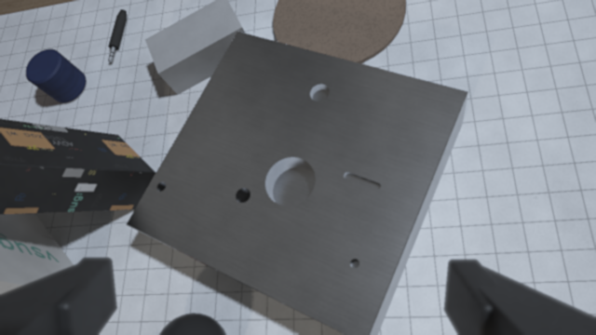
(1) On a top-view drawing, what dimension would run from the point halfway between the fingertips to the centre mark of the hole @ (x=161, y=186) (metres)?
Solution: 0.14 m
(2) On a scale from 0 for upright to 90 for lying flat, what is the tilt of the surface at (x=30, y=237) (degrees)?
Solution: 0 deg
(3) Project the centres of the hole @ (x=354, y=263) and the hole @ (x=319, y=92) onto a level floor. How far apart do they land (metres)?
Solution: 0.11 m
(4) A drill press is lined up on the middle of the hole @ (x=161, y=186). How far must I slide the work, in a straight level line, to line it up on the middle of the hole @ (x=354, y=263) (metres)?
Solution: 0.13 m
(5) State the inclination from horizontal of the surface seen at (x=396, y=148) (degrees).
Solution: 0 deg
